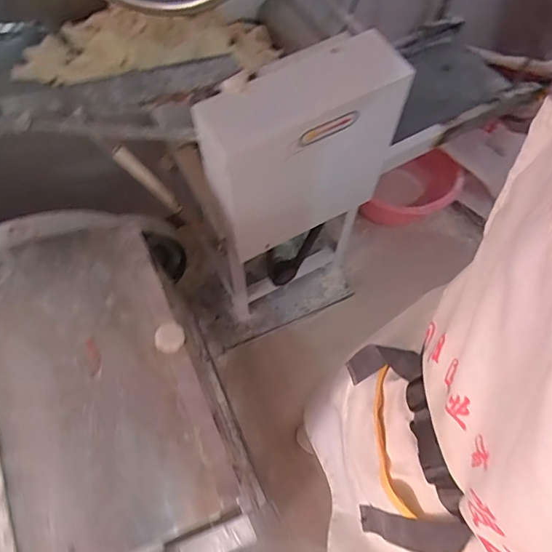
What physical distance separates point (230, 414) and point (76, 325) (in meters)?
0.862

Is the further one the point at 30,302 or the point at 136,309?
the point at 136,309

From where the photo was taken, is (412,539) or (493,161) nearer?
(412,539)

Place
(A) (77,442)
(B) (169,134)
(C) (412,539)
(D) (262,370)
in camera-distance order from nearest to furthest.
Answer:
1. (C) (412,539)
2. (A) (77,442)
3. (B) (169,134)
4. (D) (262,370)

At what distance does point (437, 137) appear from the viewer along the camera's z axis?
1272 mm

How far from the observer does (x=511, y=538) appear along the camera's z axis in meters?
0.275

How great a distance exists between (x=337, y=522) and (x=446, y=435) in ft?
1.944

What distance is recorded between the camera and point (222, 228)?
1.045 metres

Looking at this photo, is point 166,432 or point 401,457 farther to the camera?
point 166,432

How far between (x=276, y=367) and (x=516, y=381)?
136.4cm

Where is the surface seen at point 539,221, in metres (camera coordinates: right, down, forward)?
(0.118, -0.024, 0.212)

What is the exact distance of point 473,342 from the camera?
0.303 metres

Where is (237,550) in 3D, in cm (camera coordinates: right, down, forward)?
(-7.5, 53.5, 82.9)

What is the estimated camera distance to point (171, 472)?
1.941 feet

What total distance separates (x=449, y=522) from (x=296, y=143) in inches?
24.06

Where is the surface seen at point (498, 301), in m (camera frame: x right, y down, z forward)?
(0.125, 0.015, 0.261)

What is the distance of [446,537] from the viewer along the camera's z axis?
0.393 m

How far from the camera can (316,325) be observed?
5.465ft

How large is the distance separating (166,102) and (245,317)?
969mm

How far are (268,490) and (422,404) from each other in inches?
41.63

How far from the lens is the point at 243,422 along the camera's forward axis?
1.429 metres

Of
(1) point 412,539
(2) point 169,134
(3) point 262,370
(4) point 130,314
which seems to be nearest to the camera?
(1) point 412,539

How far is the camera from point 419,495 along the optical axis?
1.383ft
